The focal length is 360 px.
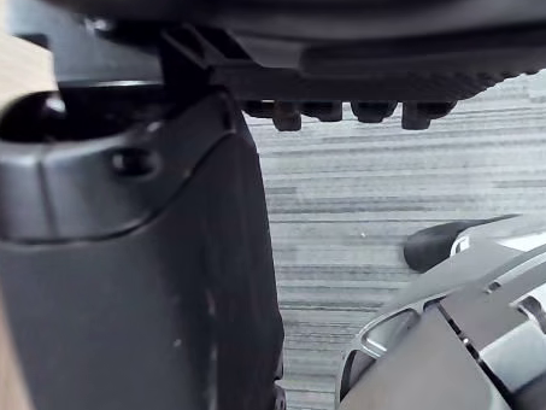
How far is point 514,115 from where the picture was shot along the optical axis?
1.753 feet

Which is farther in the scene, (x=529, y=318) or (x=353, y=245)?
(x=353, y=245)

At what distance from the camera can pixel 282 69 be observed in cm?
6.5

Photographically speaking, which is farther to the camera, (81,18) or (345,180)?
(345,180)

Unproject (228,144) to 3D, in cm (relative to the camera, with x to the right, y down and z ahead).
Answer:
(-0.8, -1.1, 6.8)

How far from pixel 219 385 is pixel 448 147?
59.3 cm

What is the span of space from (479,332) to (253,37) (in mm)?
59

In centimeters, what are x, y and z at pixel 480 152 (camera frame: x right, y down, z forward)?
(33.3, -8.3, 54.4)

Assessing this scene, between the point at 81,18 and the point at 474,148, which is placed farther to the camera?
the point at 474,148

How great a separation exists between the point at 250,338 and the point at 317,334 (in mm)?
557

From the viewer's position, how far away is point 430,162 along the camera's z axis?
22.35 inches

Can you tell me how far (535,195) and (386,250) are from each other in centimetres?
24.4

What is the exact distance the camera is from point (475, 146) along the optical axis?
54.7 centimetres

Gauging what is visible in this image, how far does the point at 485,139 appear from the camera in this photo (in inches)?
21.43

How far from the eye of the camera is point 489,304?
0.201ft

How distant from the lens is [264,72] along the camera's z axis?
0.068m

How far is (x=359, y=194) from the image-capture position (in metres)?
0.600

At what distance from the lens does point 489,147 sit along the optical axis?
1.772 ft

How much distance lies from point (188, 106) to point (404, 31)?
0.112 feet

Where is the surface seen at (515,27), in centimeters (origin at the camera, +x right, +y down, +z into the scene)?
(3.5, -2.6, 4.8)

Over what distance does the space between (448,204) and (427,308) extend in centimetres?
53.3
